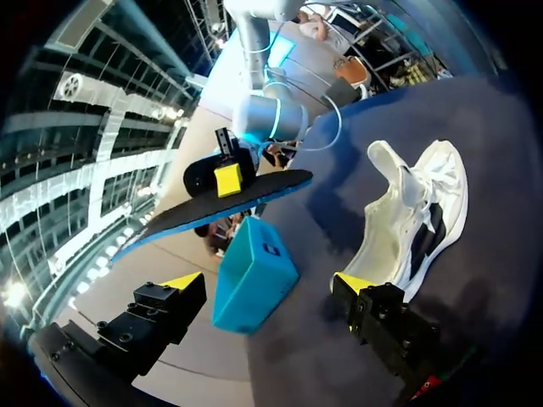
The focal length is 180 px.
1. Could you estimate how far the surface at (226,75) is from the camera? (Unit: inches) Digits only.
60.1
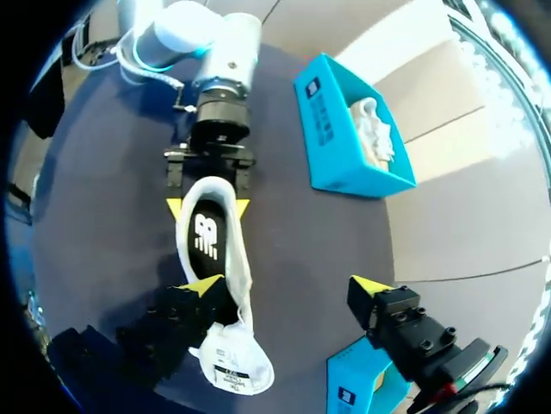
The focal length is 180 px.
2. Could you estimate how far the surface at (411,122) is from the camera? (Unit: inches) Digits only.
61.2
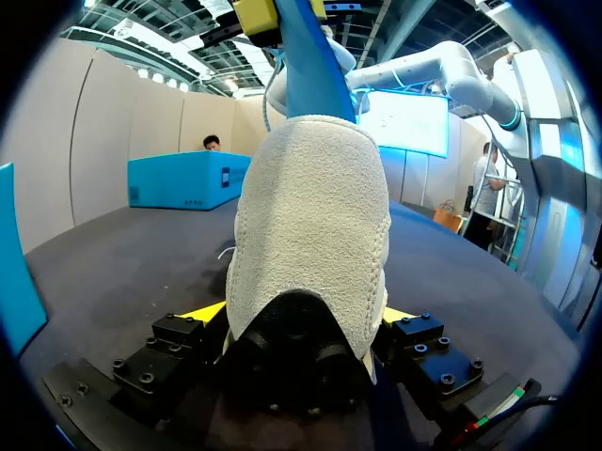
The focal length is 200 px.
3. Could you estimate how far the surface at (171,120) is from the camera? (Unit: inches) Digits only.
67.1
